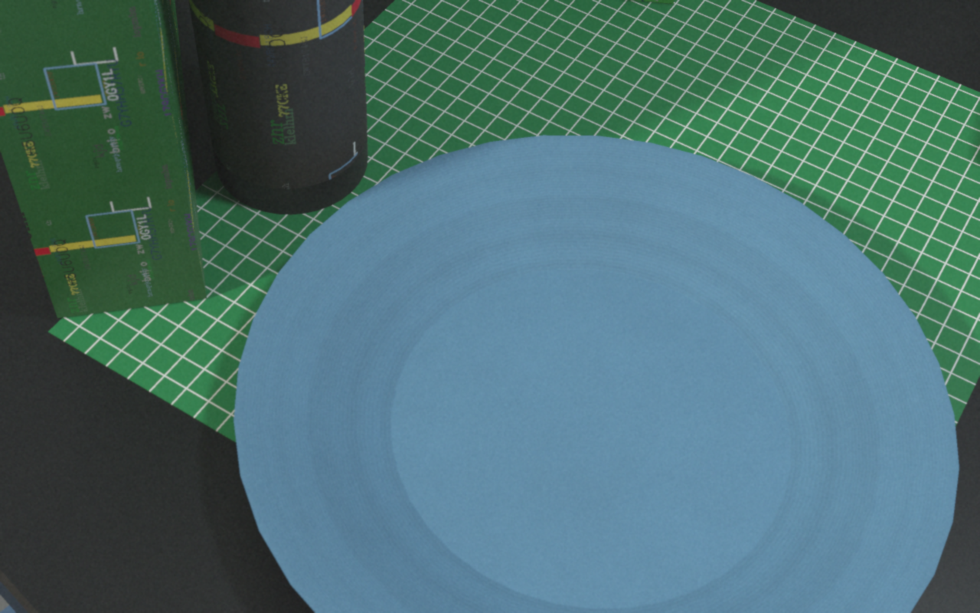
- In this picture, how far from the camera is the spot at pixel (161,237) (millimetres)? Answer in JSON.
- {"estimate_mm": 465}
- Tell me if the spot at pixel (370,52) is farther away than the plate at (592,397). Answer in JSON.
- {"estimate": true}
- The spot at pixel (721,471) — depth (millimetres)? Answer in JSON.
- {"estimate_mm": 457}
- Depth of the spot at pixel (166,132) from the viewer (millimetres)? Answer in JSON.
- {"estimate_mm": 427}
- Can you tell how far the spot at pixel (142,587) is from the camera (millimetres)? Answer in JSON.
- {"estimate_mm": 426}
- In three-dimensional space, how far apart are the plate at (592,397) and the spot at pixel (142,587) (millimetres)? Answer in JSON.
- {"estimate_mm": 164}
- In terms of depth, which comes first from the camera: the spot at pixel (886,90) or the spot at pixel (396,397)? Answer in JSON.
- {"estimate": "spot at pixel (396,397)"}
